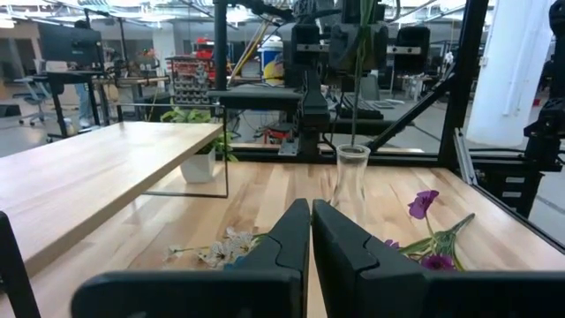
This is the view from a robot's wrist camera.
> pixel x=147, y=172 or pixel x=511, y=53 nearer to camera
Pixel x=147, y=172
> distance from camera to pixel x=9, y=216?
Around 22.4 centimeters
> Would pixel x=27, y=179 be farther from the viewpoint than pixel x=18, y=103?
No
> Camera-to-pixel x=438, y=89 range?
Around 79.8 centimeters
